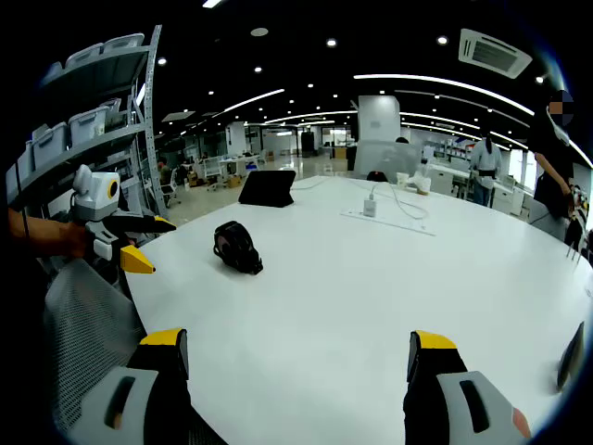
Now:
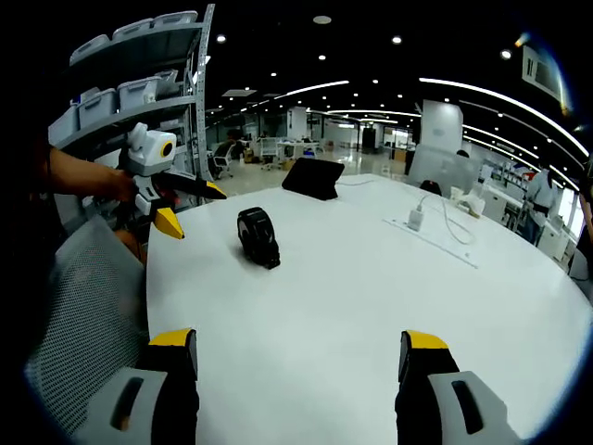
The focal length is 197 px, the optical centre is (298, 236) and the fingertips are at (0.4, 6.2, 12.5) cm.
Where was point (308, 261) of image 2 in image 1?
[286, 261]
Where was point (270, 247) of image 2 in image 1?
[250, 255]
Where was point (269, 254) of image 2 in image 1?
[251, 261]
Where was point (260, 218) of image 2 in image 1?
[238, 230]
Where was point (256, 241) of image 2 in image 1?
[238, 251]
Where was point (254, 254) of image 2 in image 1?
[238, 264]
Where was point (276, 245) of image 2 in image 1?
[256, 252]
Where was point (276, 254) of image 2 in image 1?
[258, 260]
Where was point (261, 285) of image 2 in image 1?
[249, 291]
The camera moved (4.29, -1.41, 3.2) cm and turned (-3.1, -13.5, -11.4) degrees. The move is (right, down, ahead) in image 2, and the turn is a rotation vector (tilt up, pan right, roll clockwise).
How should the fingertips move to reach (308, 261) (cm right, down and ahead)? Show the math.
In image 1: (286, 261)
Lens distortion: small
Corrected for the turn = (286, 261) rotated by (3.1, 13.5, 11.4) degrees = (329, 252)
Parallax in x = 329 - 308 = 21 px
Pixels from centre = 329 - 298 = 31 px
Depth = (focal length * move right - pixels from centre * move ahead) / parallax = (197 * 4.29 - 31 * 3.2) / 21 = (845.13 - 99.2) / 21 = 745.93 / 21 = 35.5 cm
Right of the camera = (x - centre x) * depth / focal length = (308 - 298) * 35.5 / 197 = 1.8 cm
Down from the camera = (y - centre y) * depth / focal length = (261 - 236) * 35.5 / 197 = 4.5 cm
Offset = (right, down, depth) - fingertips = (1.8, 4.5, 35.5) - (0.4, 6.2, 12.5) = (1.4, -1.7, 23.0) cm
Between the fingers? no
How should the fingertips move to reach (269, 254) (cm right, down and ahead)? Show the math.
In image 1: (251, 261)
Lens distortion: small
Corrected for the turn = (251, 261) rotated by (3.1, 13.5, 11.4) degrees = (295, 245)
Parallax in x = 295 - 269 = 26 px
Pixels from centre = 295 - 298 = -3 px
Depth = (focal length * move right - pixels from centre * move ahead) / parallax = (197 * 4.29 - (-3) * 3.2) / 26 = (845.13 - (-9.6)) / 26 = 854.73 / 26 = 32.9 cm
Right of the camera: about -5.0 cm
Down from the camera: about 3.1 cm
Offset = (right, down, depth) - fingertips = (-5.0, 3.1, 32.9) - (0.4, 6.2, 12.5) = (-5.4, -3.1, 20.4) cm
Between the fingers? no
